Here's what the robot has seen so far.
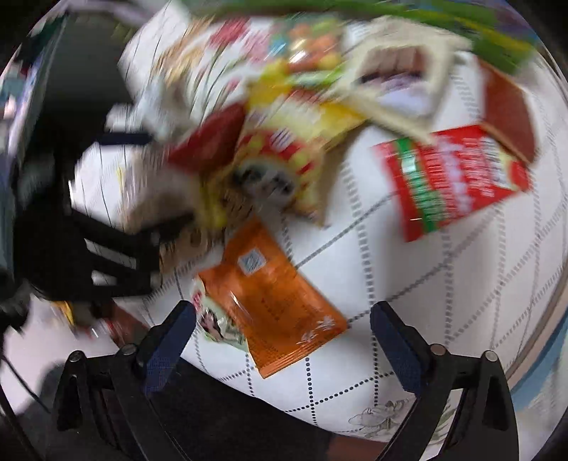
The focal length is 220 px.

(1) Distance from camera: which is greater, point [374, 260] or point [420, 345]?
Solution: Point [374, 260]
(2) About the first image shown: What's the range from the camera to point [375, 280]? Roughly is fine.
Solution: Around 128 mm
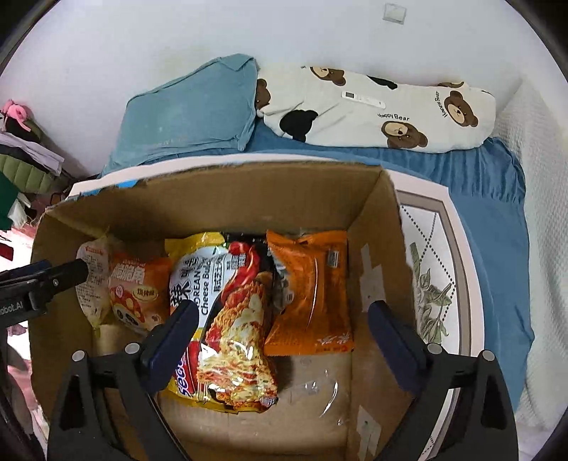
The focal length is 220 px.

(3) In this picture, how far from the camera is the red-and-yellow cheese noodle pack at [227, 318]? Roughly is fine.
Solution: Around 151 mm
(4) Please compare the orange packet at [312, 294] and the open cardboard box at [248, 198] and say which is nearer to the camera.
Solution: The open cardboard box
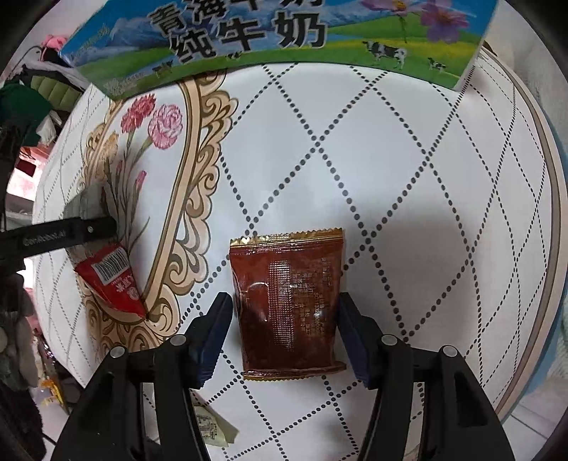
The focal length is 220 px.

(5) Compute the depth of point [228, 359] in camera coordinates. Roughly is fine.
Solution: Around 122 mm
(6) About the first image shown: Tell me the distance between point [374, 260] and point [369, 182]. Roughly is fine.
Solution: Around 49 mm
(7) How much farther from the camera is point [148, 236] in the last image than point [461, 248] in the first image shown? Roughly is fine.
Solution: 33 mm
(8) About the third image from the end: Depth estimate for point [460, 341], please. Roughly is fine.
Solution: Around 98 mm
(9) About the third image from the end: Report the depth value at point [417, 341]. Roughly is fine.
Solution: Around 69 mm
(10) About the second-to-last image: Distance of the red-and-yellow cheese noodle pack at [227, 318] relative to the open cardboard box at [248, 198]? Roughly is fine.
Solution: Around 87 mm
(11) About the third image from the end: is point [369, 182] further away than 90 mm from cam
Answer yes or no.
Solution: Yes
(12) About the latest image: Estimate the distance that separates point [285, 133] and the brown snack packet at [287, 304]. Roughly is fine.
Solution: Around 91 mm
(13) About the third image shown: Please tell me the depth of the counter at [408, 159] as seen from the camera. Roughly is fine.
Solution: Around 100 mm
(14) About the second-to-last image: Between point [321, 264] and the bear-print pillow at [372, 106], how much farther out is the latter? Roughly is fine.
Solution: Around 439 mm
